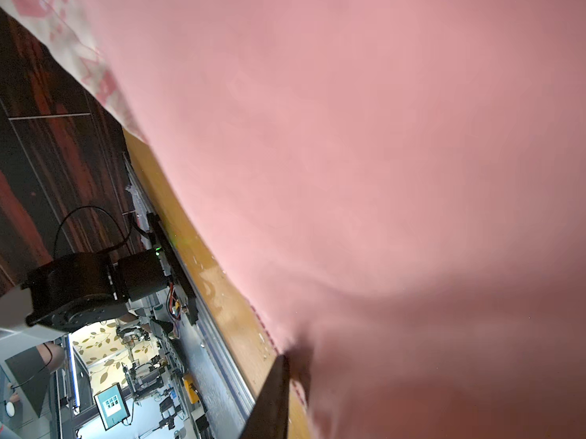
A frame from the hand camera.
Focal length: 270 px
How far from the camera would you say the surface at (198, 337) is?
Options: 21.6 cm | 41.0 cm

41.0 cm

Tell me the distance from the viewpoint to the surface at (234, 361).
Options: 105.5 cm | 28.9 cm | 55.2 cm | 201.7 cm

28.9 cm

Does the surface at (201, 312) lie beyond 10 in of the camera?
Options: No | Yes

Yes

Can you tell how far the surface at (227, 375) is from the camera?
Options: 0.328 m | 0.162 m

0.328 m

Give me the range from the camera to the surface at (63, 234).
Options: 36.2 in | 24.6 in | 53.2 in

24.6 in

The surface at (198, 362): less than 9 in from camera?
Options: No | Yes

No

